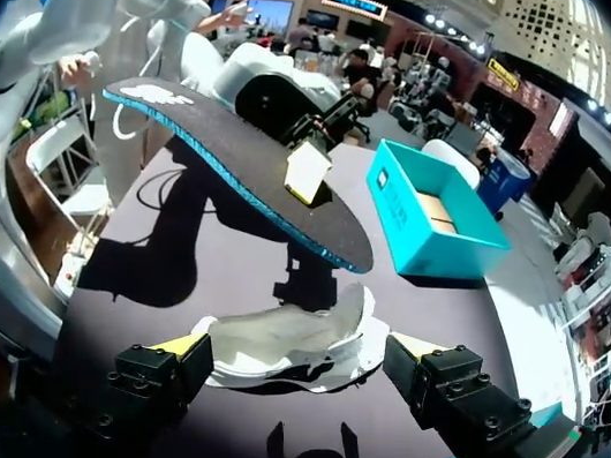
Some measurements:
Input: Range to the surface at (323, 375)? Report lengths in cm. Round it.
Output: 27
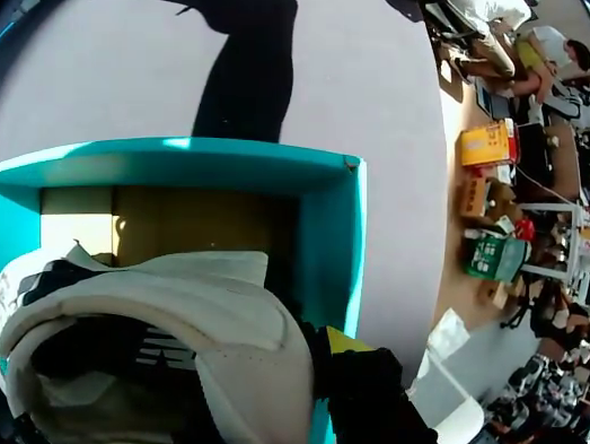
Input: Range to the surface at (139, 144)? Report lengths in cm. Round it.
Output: 10
